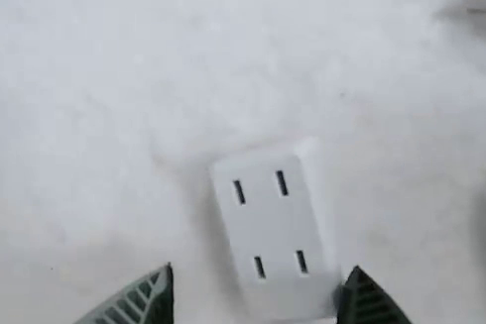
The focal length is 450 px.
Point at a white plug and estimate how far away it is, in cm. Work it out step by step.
Position in the image: (272, 193)
Opposite edges: (263, 148), (298, 323)
Apparent size = √((298 − 263)² + (323 − 148)²) = 178 px
True size ≈ 5.2 cm
Depth = focal length × true size ÷ apparent size = 450 × 5.2 ÷ 178 = 13.1 cm
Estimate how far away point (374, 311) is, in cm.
10.7
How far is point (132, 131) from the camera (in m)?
0.142
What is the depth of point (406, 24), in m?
0.128
